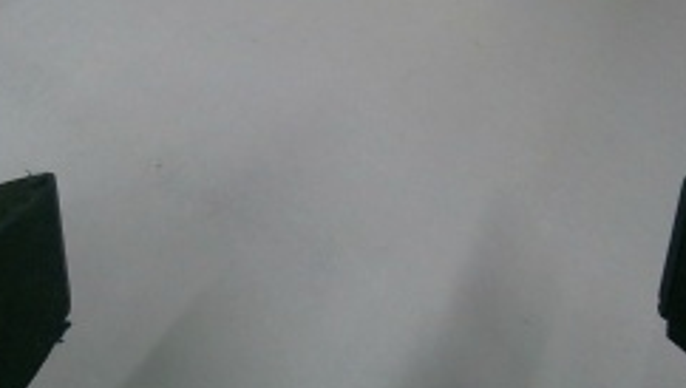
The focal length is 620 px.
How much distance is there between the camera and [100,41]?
0.529ft

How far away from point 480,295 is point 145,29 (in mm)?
113

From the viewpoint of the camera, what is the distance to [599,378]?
13.3cm

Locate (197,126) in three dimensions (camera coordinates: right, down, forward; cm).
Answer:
(-3.7, -1.7, 15.1)

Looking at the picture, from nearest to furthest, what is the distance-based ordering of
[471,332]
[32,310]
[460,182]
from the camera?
1. [32,310]
2. [471,332]
3. [460,182]

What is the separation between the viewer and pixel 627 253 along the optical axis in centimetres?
15.4

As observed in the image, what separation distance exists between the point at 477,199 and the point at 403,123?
2.8 cm

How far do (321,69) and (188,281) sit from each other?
7.3 centimetres

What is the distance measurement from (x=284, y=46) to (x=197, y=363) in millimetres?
93

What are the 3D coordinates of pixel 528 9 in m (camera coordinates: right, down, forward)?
(0.062, -0.062, 0.205)

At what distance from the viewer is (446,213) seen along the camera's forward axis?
0.150 meters

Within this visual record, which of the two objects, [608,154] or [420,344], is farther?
[608,154]

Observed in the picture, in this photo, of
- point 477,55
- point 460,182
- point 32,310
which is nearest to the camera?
point 32,310

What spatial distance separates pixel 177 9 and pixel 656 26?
6.33 inches

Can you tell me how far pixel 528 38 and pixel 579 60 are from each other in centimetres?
1.7

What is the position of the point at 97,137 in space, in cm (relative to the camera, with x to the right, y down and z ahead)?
(-5.9, -1.4, 14.3)

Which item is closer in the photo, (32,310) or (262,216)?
(32,310)

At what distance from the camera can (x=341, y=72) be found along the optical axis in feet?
0.562

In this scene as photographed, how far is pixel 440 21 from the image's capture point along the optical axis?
19.3 centimetres

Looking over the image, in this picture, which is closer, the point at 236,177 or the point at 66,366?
the point at 66,366

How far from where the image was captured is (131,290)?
0.407 ft

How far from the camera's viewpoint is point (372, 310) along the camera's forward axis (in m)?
0.132

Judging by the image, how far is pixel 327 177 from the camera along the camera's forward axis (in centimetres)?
15.0
